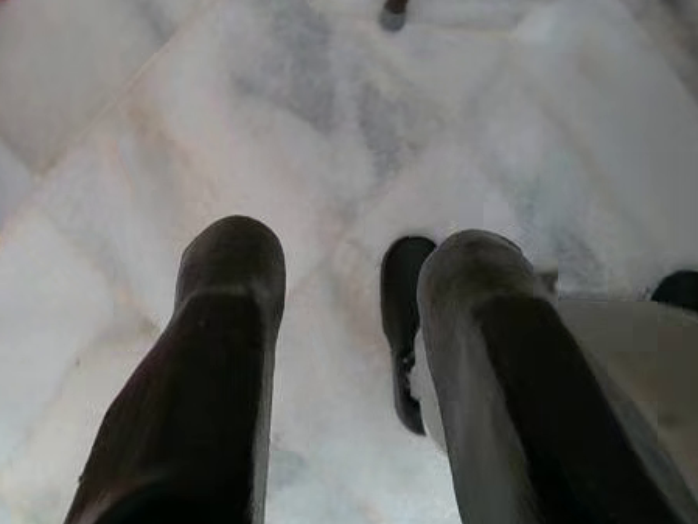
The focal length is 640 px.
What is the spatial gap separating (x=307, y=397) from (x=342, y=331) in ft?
0.249

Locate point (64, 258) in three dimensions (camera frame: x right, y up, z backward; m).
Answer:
(-0.304, 0.003, -0.654)

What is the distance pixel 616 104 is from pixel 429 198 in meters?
0.207

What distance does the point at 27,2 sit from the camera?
0.634 m

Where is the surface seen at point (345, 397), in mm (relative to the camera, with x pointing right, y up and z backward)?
(-4, -137, -647)

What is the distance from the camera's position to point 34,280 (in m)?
0.656

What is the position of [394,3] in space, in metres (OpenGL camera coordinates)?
(0.043, 0.246, -0.589)

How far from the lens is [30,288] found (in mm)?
656

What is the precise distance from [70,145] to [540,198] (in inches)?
19.27

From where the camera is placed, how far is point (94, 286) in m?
0.655

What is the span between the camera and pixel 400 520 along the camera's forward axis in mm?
654

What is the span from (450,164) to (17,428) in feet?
1.757

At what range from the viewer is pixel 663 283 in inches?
24.84

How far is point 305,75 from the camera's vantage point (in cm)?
63.3

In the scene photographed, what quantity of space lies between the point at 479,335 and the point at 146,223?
24.37 inches

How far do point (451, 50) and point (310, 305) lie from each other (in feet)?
0.968

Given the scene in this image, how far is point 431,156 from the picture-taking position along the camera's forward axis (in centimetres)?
63.4

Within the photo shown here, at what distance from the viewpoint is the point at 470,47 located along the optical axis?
0.628 meters
